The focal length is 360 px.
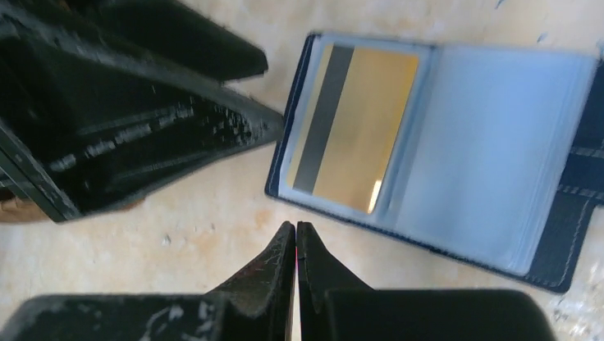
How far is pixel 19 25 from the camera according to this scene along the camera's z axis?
0.09 m

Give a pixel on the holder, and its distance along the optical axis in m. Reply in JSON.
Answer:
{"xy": [484, 144], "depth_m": 0.158}

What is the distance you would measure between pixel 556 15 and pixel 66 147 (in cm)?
21.1

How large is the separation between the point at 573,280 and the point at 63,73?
8.16 inches

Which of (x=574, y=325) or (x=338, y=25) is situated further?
(x=338, y=25)

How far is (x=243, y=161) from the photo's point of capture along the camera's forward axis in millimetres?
235

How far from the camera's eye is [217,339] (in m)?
0.03

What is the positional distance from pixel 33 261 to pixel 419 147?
1.196ft

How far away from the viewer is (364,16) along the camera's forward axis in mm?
208

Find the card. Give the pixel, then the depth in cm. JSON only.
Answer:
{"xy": [353, 128], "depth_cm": 19.2}

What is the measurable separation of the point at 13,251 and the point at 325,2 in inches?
14.84

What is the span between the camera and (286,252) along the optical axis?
0.10 m

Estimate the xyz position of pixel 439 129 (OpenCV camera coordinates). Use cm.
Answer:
(6.6, -2.0, 16.9)

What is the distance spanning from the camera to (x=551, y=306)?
0.496ft

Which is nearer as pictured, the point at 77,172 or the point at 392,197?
the point at 77,172

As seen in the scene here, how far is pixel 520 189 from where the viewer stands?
148 mm

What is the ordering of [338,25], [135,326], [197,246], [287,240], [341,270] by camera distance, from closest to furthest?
[135,326], [341,270], [287,240], [338,25], [197,246]

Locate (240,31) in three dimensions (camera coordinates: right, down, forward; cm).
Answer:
(-4.2, -9.6, 24.9)

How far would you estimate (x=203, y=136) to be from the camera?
0.13 m
